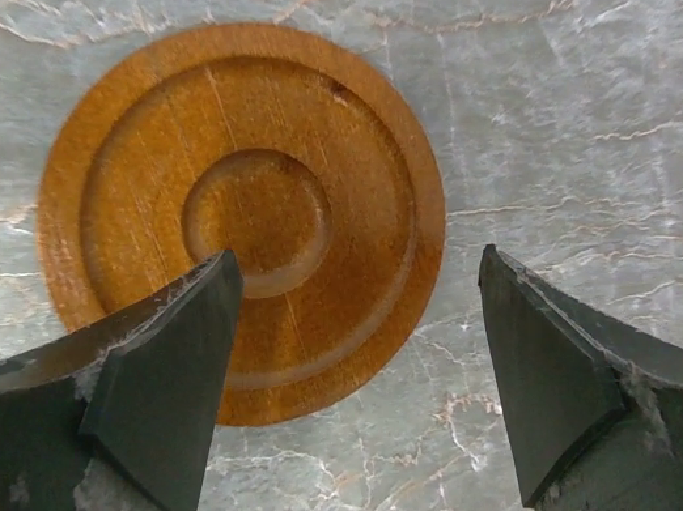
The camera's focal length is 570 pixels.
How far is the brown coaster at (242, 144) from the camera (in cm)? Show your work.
Real size ≈ 11.0 cm
Edges: (77, 107), (418, 321)
Size in the image = sqrt((418 - 77)^2 + (321 - 107)^2) = 403 px
Distance = focal length * real size / size in the image = 570 * 11.0 / 403 = 15.6 cm
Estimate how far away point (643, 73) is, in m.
0.20
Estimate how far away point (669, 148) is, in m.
0.20
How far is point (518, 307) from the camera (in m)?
0.11
